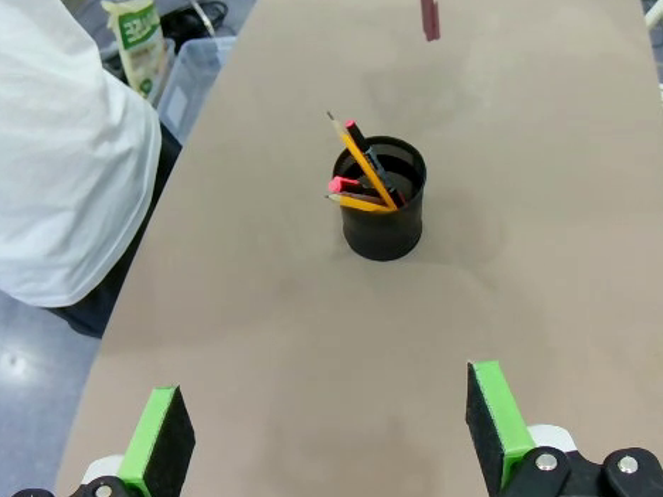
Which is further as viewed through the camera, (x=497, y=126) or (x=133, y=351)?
(x=497, y=126)

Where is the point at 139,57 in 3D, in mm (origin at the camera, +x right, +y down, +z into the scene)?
(-717, -717, 1746)

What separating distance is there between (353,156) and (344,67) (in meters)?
0.227

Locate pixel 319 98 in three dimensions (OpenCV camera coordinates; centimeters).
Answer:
(-1.5, -18.7, 62.3)

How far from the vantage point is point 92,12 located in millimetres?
2434

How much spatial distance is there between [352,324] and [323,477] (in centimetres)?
14.9

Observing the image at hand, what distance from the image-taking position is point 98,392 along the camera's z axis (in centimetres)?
49.2

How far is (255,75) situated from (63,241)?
331 mm

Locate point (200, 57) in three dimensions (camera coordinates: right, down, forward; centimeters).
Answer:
(-50.8, -74.5, 186.6)

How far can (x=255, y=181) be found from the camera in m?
0.580

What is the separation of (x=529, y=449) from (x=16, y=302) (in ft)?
6.466

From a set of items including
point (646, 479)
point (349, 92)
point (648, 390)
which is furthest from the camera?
point (349, 92)

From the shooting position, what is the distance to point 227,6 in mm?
2156

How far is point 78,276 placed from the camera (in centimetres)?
63.4

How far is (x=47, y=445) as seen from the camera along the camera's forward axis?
1.419m

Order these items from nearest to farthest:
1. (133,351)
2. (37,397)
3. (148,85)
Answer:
(133,351) < (37,397) < (148,85)

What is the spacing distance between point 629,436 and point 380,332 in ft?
0.886

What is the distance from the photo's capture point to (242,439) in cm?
45.9

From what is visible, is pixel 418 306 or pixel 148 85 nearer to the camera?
pixel 418 306

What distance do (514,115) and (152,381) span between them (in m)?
0.510

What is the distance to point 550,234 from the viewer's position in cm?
51.2

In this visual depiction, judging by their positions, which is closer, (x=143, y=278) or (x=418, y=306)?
(x=418, y=306)

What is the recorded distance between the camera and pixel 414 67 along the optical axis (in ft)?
2.068
